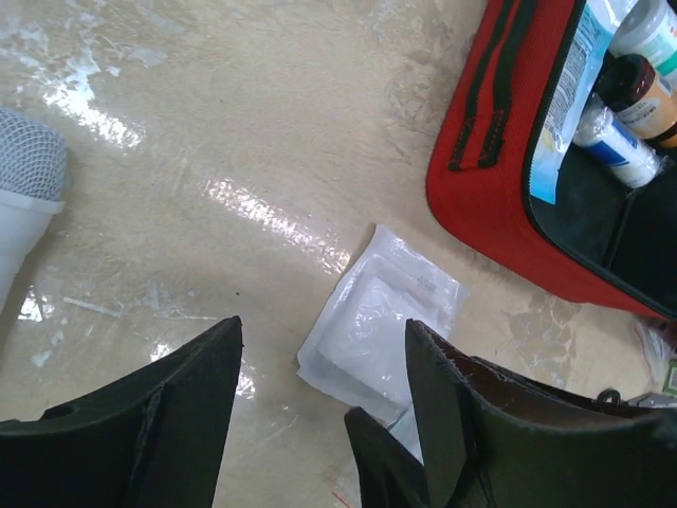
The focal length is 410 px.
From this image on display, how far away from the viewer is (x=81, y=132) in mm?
195

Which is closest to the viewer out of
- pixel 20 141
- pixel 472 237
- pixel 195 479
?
pixel 195 479

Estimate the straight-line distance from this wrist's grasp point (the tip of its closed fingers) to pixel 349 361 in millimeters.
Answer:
113

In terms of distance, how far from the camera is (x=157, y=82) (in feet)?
0.68

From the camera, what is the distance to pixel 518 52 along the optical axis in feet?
0.78

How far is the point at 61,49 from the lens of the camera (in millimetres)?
189

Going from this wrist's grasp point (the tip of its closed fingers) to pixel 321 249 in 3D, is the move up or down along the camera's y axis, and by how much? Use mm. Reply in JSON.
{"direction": "up", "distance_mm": 29}

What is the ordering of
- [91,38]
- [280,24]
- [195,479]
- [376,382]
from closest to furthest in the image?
[195,479] → [91,38] → [280,24] → [376,382]

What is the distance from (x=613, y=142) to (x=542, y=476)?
0.34m

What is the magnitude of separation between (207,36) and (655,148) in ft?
1.26

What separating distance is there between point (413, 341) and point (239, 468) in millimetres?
174

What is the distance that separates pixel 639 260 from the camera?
355 millimetres

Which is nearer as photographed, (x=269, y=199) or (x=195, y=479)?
(x=195, y=479)

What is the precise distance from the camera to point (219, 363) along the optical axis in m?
0.12

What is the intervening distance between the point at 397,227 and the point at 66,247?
19.0 cm

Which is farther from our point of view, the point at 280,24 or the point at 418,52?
the point at 418,52

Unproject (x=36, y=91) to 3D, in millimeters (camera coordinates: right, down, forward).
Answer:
(-141, -76, 186)

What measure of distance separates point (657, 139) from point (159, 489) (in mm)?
435

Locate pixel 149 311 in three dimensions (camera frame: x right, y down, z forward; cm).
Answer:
(-10.3, 2.9, 21.6)

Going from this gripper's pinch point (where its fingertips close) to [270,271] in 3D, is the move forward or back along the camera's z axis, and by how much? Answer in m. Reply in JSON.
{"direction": "forward", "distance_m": 0.095}

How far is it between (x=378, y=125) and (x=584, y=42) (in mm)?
178

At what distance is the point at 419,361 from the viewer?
12.2 cm

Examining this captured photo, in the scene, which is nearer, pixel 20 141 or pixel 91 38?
pixel 20 141

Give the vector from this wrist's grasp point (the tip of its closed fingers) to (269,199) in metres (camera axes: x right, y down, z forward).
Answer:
(-0.036, -0.058, 0.091)

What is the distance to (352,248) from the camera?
0.27 meters

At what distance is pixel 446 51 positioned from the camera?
11.22 inches

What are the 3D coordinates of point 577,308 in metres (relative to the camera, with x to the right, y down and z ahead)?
(0.212, 0.047, 0.374)
